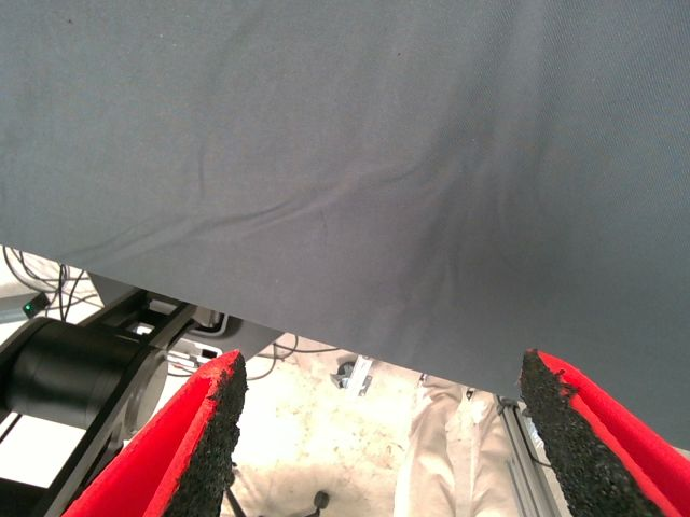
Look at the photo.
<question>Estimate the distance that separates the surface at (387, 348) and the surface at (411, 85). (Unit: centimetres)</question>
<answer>Roughly 17.2 cm.</answer>
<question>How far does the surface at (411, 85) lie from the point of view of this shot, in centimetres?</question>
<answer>Maybe 21.4 cm.</answer>
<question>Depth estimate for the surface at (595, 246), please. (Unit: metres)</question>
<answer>0.251 m or so.</answer>
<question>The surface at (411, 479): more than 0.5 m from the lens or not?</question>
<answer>Yes</answer>
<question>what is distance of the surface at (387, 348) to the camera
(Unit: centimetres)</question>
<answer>It's 29.4 cm away.</answer>
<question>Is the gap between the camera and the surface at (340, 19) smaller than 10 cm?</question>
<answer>No</answer>
